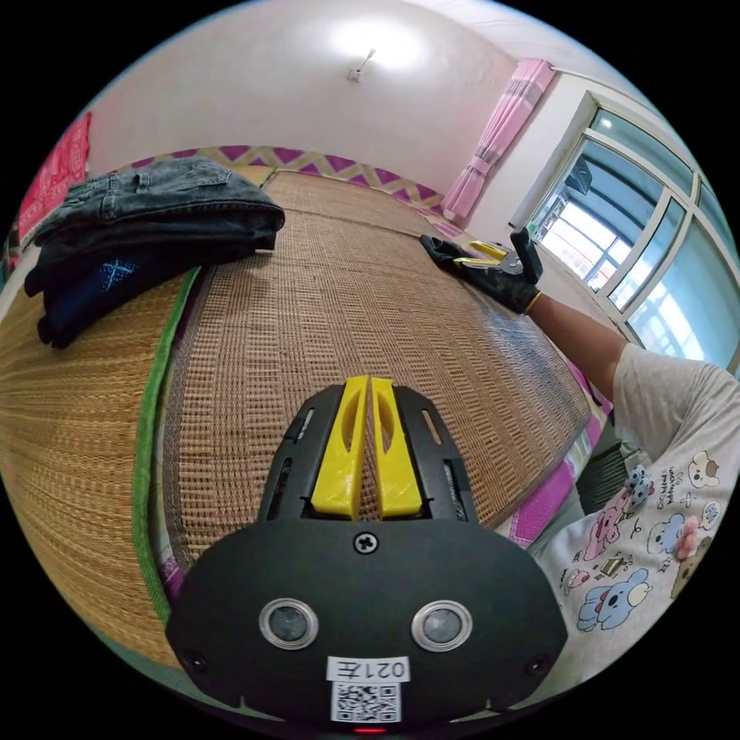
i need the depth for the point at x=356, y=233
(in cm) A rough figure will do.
roughly 57cm
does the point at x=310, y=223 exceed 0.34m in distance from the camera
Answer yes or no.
yes
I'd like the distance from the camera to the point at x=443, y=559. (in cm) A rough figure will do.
roughly 4cm
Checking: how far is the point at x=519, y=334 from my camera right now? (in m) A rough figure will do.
roughly 0.56m
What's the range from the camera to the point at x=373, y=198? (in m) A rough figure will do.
roughly 1.10m
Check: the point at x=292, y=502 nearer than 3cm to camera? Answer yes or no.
no
